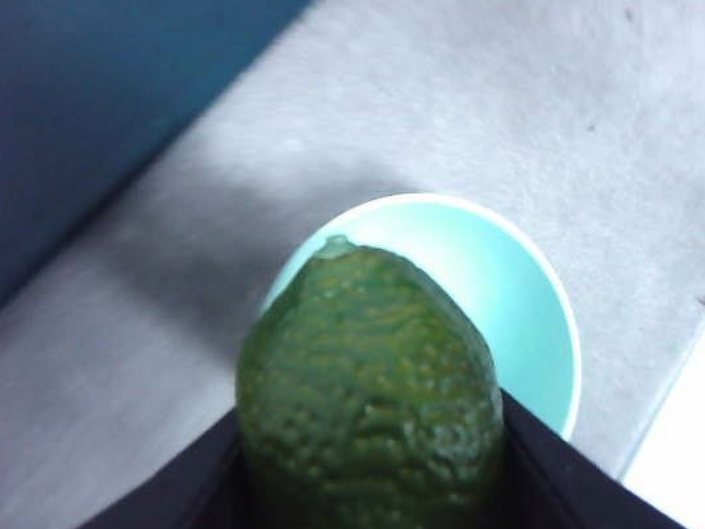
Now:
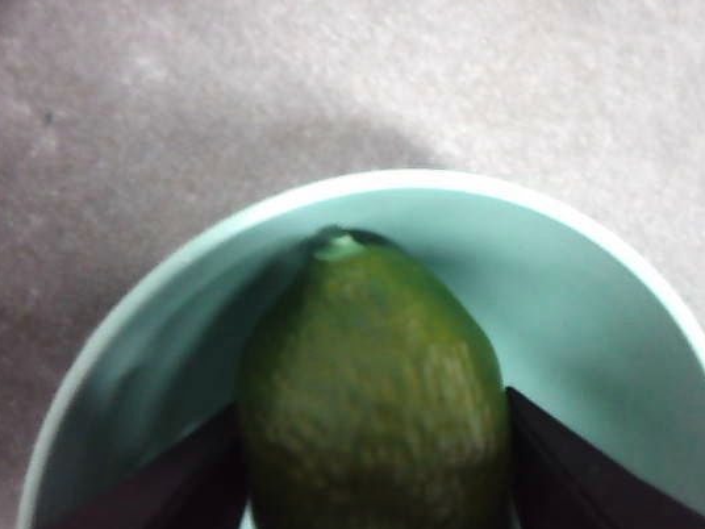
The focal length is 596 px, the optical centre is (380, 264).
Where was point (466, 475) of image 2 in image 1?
moved
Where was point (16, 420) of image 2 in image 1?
[201, 323]
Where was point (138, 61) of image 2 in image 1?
[285, 141]
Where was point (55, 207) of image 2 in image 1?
[235, 211]
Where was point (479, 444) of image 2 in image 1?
moved
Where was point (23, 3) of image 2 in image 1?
[229, 106]
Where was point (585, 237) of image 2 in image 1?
[509, 234]
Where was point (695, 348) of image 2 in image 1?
[557, 288]
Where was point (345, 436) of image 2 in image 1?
moved
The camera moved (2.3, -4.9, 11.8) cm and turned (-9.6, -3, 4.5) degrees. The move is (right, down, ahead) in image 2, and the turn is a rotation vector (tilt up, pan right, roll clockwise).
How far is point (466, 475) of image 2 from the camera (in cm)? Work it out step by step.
In image 1: it moved, so can't triangulate
Depth ≈ 8.8 cm
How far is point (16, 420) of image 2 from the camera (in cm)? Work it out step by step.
In image 1: (201, 323)
Lens distortion: small
Without the rotation = (201, 323) rotated by (9.6, 3, -4.5) degrees = (236, 235)
Parallax in x = 236 − 16 = 220 px
Pixels from centre = 236 − 380 = -144 px
Depth = (focal length × move right − pixels from centre × move ahead) / parallax = (596 × 2.3 − (-144) × 11.8) / 220 = (1370.8 − (-1699.2)) / 220 = 3070 / 220 = 14.0 cm
